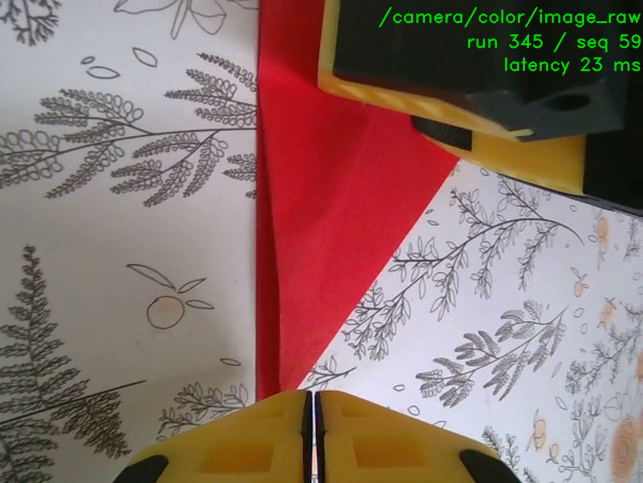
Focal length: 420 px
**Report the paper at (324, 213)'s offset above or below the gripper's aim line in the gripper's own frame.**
0.031 m up

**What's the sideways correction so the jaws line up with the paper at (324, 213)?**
0.003 m to the right

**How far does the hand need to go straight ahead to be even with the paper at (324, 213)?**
0.044 m

